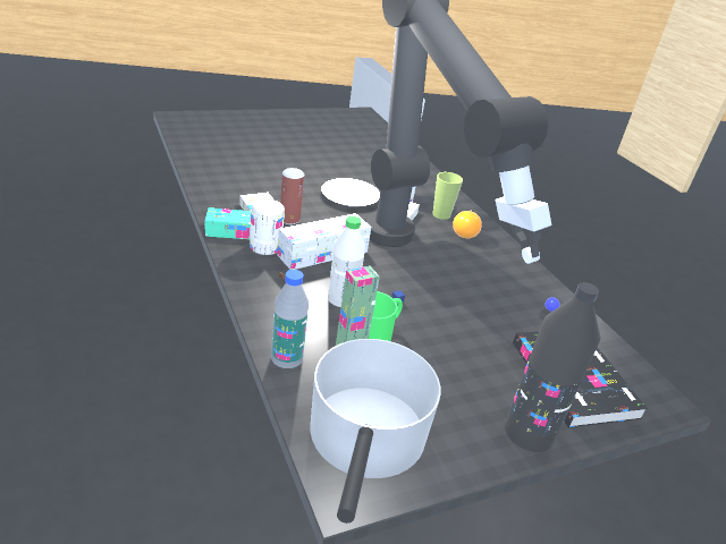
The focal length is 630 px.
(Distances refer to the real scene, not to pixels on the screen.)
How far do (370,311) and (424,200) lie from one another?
74.2cm

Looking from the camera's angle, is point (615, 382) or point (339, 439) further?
point (615, 382)

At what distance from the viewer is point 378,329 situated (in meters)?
1.190

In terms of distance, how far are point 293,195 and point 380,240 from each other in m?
0.238

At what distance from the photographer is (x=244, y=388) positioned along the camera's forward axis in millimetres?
1988

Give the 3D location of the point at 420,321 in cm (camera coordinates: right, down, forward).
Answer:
(12.0, 10.3, 132.1)

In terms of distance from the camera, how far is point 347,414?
1075mm

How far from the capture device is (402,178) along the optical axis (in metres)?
1.455

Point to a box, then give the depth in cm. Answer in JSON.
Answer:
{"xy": [314, 241], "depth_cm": 140.4}

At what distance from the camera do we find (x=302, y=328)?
1112mm

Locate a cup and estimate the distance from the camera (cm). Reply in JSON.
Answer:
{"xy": [446, 194], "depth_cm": 165.5}

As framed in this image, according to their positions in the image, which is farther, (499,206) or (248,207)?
(248,207)

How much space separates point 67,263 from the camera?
2398mm

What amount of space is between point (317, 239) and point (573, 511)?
107.7cm

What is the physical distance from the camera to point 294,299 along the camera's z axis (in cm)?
107.6

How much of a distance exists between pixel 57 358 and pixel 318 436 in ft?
4.379

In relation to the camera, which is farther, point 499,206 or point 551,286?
point 551,286

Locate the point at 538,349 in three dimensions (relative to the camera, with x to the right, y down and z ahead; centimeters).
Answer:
(27.3, 12.1, 98.5)

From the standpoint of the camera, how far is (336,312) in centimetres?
130.9

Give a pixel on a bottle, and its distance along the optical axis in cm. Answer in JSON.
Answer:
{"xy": [345, 257], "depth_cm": 125.7}
